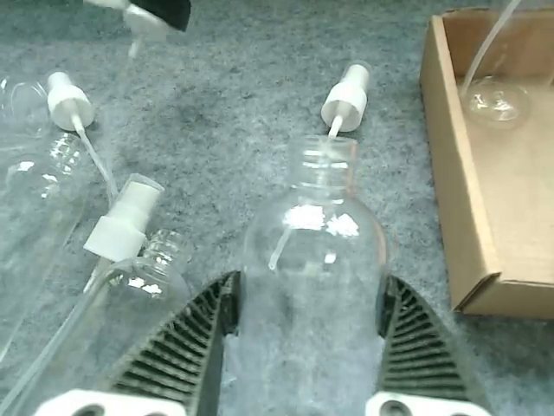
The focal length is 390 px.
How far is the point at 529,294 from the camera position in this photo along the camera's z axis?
14.3cm

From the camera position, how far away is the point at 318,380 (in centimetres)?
11.2

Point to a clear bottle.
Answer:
[312,225]

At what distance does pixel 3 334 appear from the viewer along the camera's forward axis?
0.586 feet

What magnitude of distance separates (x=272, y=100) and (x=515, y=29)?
0.458 ft

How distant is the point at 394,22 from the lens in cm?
27.8

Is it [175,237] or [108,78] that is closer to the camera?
[175,237]

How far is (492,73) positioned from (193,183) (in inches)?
7.34

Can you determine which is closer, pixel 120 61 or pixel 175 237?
pixel 175 237

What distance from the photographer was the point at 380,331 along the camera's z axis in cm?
11.6

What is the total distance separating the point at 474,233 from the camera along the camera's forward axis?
145mm

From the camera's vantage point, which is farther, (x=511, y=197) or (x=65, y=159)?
(x=65, y=159)

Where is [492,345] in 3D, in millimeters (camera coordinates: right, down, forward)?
(85, 56, 162)

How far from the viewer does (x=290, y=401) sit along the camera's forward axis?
0.374 ft

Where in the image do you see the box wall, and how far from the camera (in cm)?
(446,165), 18.4 cm

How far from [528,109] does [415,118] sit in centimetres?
6.3

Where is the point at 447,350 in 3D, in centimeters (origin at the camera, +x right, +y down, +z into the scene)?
(3.7, 3.2, 8.9)

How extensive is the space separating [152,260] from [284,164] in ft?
0.292

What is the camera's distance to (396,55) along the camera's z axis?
260 millimetres
